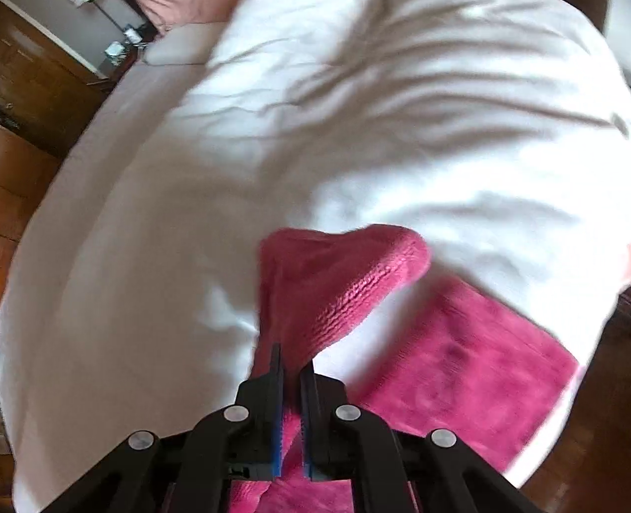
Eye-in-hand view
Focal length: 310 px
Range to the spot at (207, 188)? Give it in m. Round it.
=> Estimated at 0.42 meters.
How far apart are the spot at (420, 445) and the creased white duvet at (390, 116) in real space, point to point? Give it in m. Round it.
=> Best guess: 0.30 meters.
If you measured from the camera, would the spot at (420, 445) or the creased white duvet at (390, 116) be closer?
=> I'd say the spot at (420, 445).
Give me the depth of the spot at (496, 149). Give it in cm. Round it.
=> The camera is 23 centimeters from the spot at (496, 149).
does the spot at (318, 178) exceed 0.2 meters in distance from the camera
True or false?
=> true
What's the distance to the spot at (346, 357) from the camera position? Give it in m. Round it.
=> Approximately 0.27 meters.
